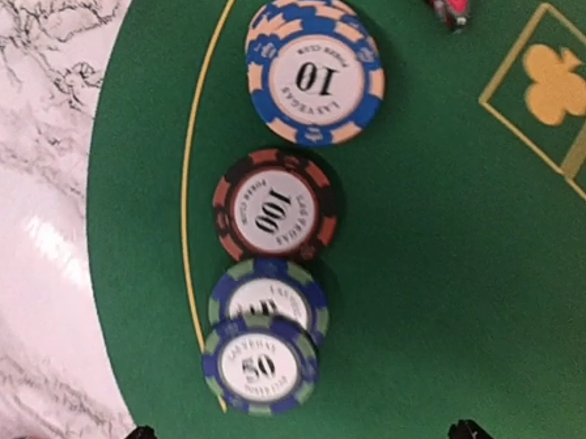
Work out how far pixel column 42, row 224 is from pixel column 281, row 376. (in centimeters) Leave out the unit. 10.6
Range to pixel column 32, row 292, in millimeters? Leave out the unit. 156
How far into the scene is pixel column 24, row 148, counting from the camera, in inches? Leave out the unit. 6.0
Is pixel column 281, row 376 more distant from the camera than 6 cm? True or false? True.
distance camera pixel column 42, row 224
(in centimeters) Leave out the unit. 15.5
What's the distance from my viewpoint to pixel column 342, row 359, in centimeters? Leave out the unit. 15.3
